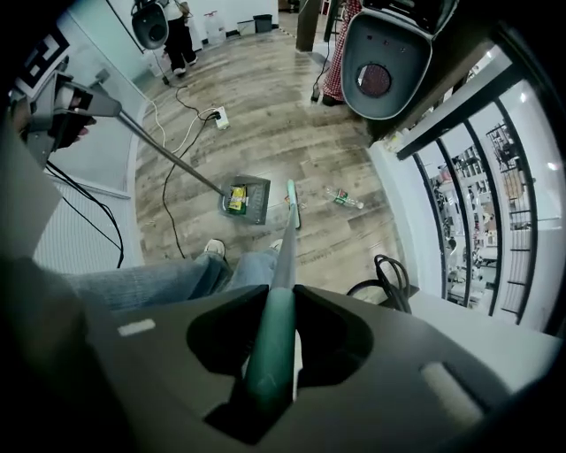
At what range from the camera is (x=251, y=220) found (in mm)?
699

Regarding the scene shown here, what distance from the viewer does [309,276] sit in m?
0.68

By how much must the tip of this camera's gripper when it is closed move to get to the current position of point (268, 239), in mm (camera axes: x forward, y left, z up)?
(588, 73, -34)

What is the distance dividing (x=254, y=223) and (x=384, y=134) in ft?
3.16

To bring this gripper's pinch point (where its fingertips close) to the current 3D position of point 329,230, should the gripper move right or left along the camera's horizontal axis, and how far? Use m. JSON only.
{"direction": "right", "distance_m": 0.254}

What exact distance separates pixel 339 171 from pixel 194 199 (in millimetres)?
873

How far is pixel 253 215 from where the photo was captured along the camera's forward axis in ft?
2.30

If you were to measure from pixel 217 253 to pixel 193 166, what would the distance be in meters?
0.57

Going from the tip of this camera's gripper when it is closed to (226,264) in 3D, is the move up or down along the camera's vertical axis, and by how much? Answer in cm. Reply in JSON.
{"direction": "down", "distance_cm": 16.9}

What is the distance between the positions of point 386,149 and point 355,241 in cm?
59.5

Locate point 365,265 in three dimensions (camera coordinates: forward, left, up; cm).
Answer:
(69.1, -47.9, -25.2)

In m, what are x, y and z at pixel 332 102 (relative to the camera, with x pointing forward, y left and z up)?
(0.718, -0.346, 0.847)

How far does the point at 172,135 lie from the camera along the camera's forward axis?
73.4 cm

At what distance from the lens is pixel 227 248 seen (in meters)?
0.69

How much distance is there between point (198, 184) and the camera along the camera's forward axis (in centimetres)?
71.0

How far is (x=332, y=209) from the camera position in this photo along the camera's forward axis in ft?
2.33

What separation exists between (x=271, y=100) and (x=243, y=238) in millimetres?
964

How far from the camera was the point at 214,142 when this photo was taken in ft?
2.39

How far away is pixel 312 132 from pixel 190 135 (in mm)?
839

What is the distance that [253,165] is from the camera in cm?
72.0

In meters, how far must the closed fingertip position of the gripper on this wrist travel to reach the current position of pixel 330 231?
0.65

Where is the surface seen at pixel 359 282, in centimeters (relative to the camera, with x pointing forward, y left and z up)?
(68.4, -44.4, -35.1)
